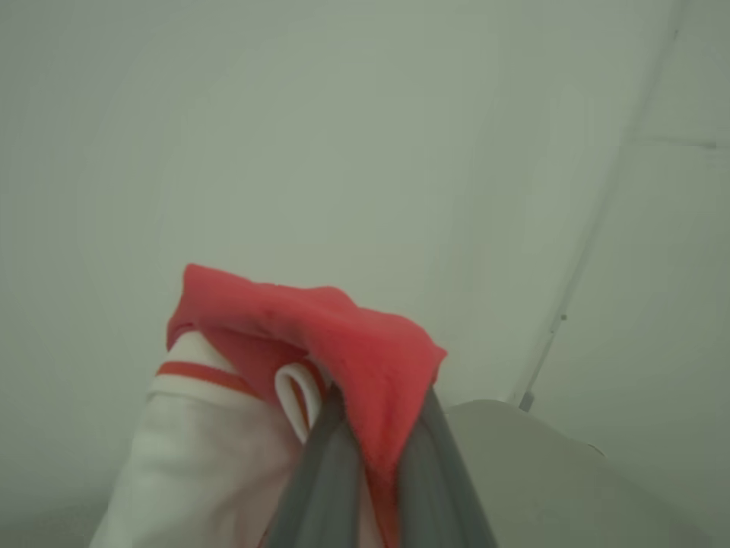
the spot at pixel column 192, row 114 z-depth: 378 mm
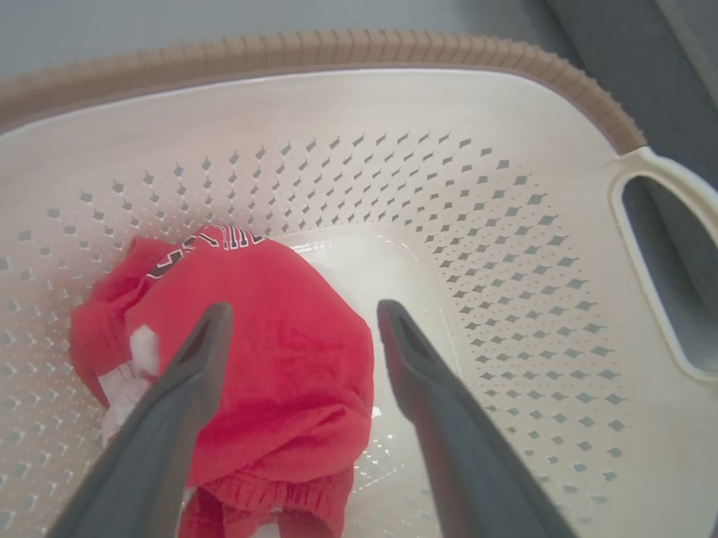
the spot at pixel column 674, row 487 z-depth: 168 mm
